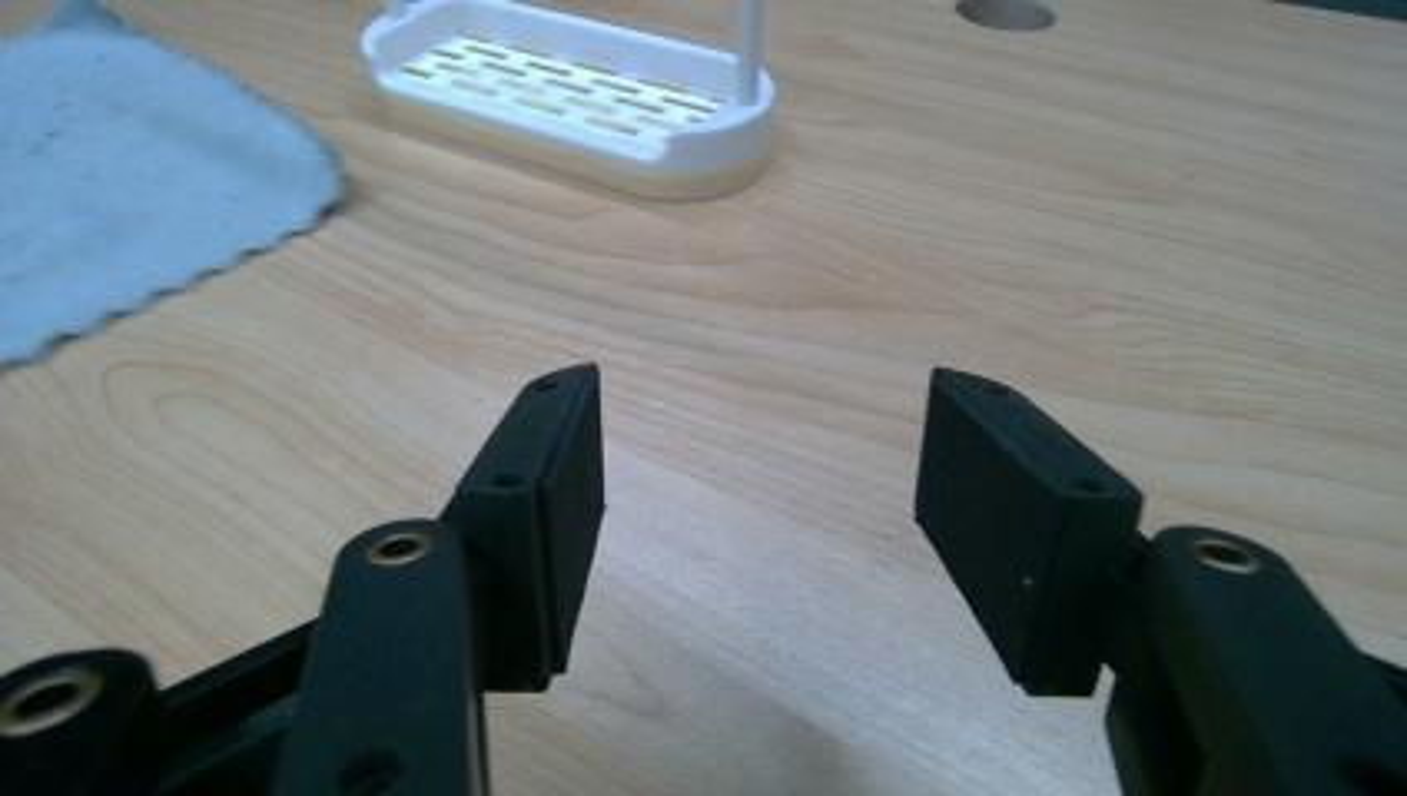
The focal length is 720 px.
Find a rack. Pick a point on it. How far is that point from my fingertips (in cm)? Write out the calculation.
Where the fingertips would meet: pixel (759, 439), depth ~ 11.2 cm
Rack: pixel (572, 91), depth ~ 27.2 cm
Forward = object depth - fingertip depth = 27.2 - 11.2 = 16.0 cm
Right of the fingertips ~ -5.8 cm
Down from the fingertips ~ -12.2 cm
Straight-line distance = sqrt(forward**2 + right**2 + down**2) = sqrt(16.0**2 + (-5.8)**2 + (-12.2)**2) = 20.9 cm
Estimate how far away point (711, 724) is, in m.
0.133
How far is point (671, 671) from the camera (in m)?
0.140
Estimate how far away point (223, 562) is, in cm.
15.3
